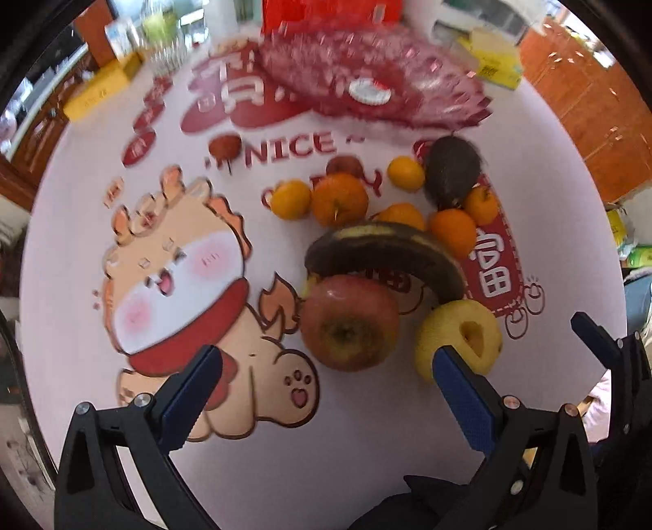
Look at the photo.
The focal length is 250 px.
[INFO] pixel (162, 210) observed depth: 21 cm
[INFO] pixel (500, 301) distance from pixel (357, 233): 17 cm
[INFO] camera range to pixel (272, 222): 21 cm
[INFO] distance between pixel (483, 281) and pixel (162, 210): 33 cm
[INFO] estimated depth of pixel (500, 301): 21 cm
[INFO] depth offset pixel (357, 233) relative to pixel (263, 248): -5 cm
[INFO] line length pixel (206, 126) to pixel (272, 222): 16 cm
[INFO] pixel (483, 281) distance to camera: 21 cm
